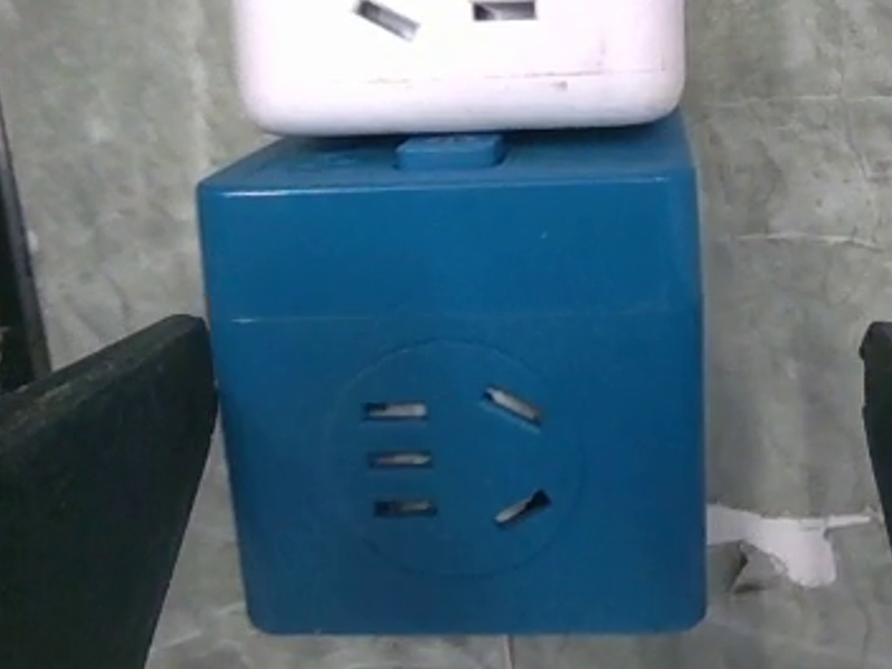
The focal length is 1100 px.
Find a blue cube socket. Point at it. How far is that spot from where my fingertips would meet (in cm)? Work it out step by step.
Where the fingertips would meet: at (532, 349), depth ≈ 14.9 cm
Blue cube socket: at (454, 277), depth ≈ 12.6 cm
Forward = object depth − fingertip depth = 12.6 − 14.9 = -2.3 cm
Right of the fingertips ≈ -0.8 cm
Down from the fingertips ≈ -1.1 cm
Distance = √(forward² + right² + down²) = √((-2.3)² + (-0.8)² + (-1.1)²) = 2.7 cm
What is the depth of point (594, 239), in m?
0.125
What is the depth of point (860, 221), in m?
0.187
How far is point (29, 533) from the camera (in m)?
0.100
